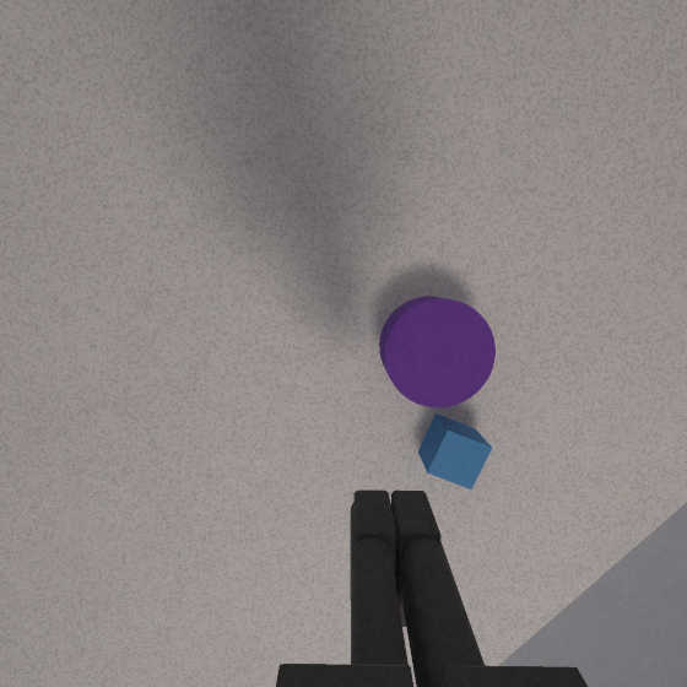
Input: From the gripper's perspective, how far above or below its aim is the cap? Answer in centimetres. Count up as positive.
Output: +3.9
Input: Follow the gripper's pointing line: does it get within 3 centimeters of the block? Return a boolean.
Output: false
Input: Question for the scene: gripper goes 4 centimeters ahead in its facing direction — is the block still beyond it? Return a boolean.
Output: true
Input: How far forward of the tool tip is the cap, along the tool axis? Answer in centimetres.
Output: 7.3
